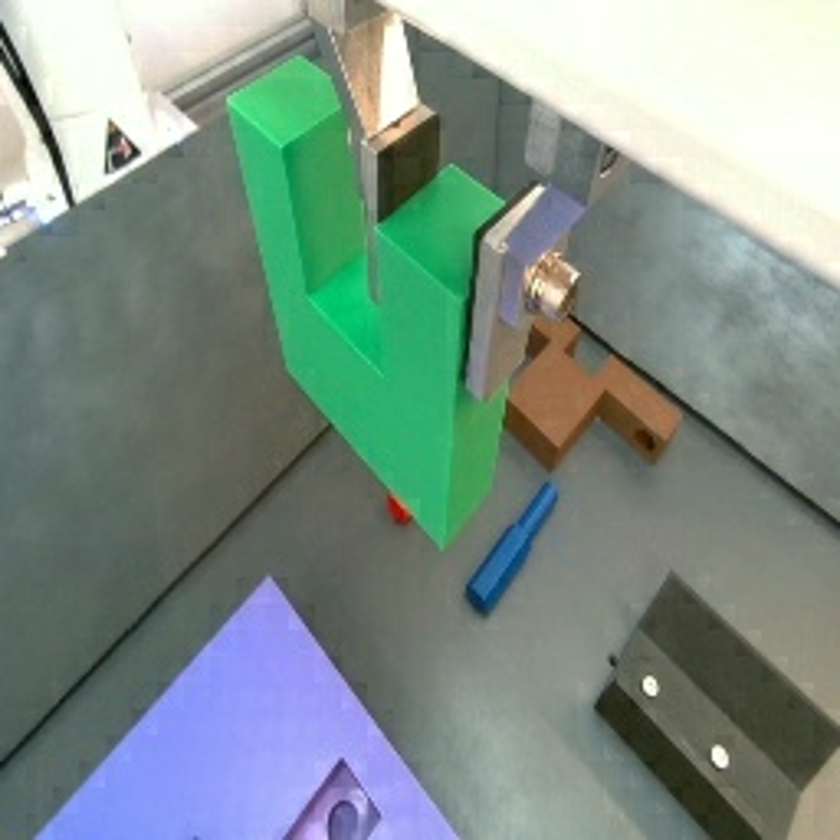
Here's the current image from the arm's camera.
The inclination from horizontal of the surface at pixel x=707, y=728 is 1°.
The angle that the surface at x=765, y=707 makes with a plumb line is 40°.
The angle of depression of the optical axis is 54°.
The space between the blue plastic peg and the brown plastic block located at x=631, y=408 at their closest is 0.081 m.
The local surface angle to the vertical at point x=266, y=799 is 88°.
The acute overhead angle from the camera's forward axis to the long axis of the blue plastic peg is 42°.
